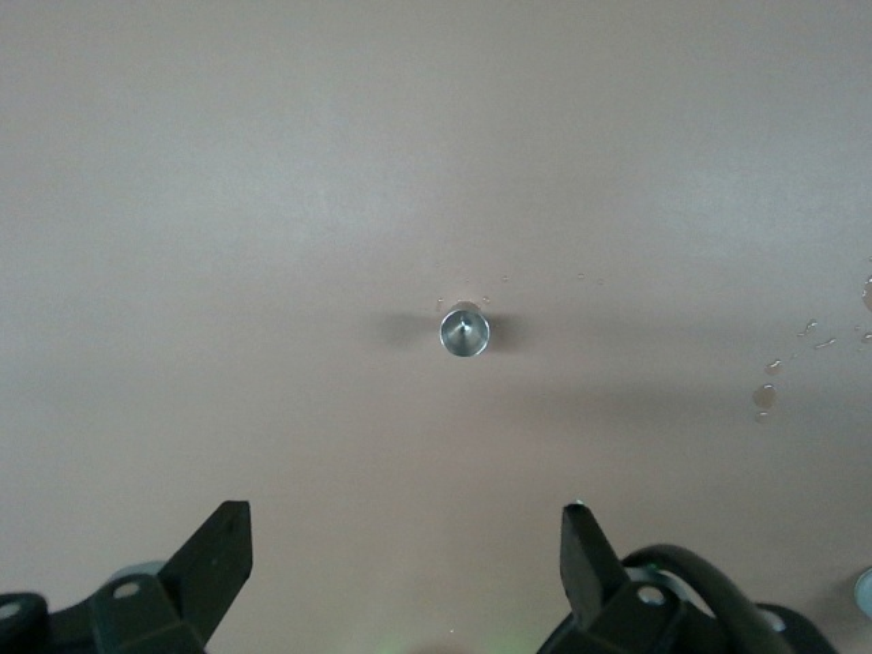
Suppose a bug flipped the camera feed horizontally. Would the drops then show up to the right or left of the jigger?
Left
Seen through the front of a slide of this image, which side holds the drops, right or left?
Right
